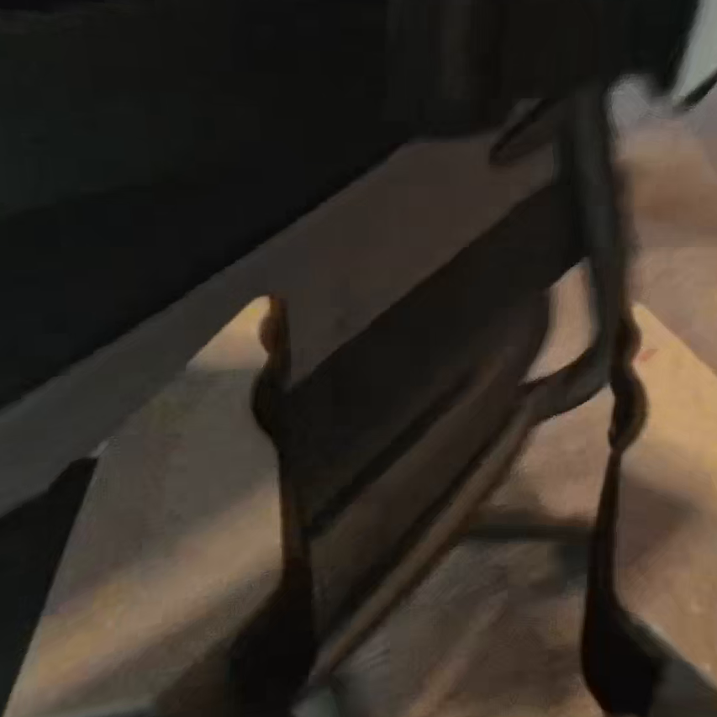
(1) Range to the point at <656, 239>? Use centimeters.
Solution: 116.8
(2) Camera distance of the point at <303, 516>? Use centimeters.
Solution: 36.9
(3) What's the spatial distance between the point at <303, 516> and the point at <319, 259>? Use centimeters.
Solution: 14.4
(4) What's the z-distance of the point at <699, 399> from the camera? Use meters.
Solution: 0.095
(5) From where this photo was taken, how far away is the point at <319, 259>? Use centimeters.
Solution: 30.6
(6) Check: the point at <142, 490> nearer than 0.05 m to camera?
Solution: nope
